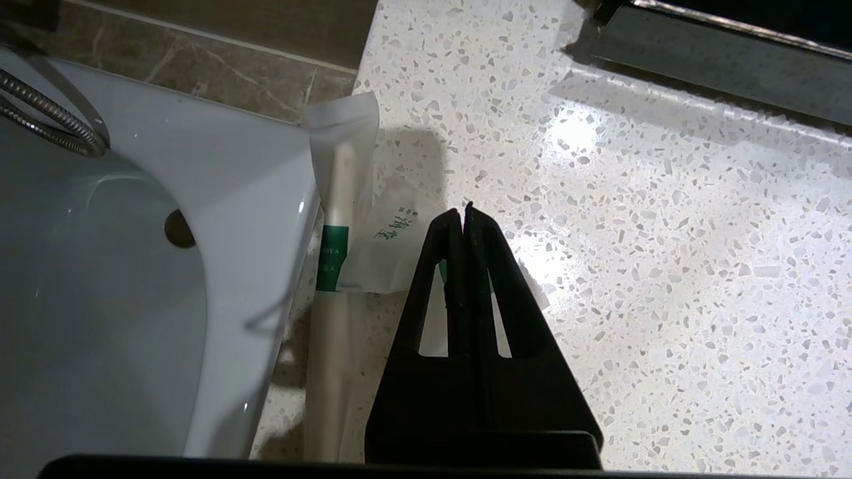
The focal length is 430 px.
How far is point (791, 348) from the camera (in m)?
0.196
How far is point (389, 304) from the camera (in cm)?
20.6
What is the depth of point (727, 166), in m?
0.197
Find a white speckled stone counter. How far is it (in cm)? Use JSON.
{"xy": [666, 265], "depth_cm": 20.0}
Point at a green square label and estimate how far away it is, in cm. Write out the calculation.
Location: (335, 253)
Opposite edges: (329, 291), (336, 225)
Apparent size = sqrt((336 - 329)^2 + (291 - 225)^2) = 66 px
Real size ≈ 2.8 cm
Depth = focal length * real size / apparent size = 430 * 2.8 / 66 = 18.2 cm
